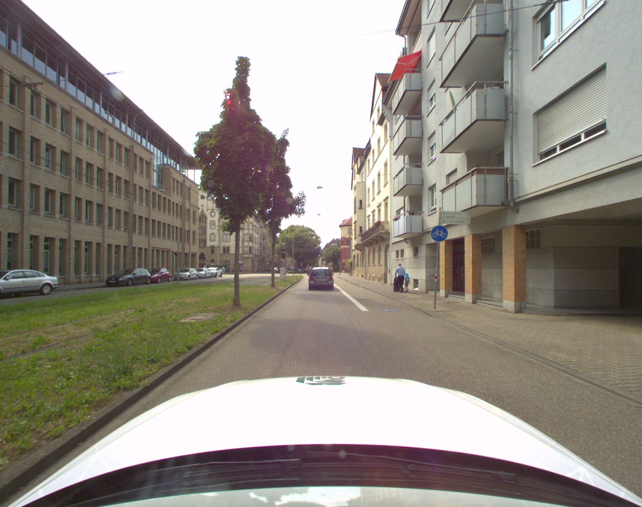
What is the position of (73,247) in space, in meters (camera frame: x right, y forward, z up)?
(-19.95, 23.63, 0.49)

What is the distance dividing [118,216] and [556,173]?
3437 cm

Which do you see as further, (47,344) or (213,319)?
(213,319)

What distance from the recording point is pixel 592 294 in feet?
31.8

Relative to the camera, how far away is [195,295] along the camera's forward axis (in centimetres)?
1520

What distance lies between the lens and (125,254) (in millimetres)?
30610

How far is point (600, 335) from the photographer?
246 inches

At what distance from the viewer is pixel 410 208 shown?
20.5 metres

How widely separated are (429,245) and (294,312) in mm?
10614

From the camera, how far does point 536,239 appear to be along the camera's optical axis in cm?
1063

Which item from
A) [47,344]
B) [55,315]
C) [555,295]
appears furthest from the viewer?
[555,295]

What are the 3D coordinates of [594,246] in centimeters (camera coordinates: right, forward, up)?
(881, 972, 21)

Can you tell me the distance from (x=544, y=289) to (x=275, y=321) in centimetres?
902

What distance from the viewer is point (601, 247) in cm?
974

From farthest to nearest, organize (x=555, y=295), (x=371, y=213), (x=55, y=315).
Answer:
(x=371, y=213) → (x=555, y=295) → (x=55, y=315)

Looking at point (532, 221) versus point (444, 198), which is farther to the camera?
point (444, 198)

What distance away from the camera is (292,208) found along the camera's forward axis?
1887 cm

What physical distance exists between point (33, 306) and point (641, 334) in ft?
57.1

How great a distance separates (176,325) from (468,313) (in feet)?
28.5

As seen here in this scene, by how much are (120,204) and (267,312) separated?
2803cm

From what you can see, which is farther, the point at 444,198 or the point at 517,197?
the point at 444,198

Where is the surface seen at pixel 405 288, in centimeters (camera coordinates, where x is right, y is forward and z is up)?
(527, 1854, -217)

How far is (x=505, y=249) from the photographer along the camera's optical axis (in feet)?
33.0
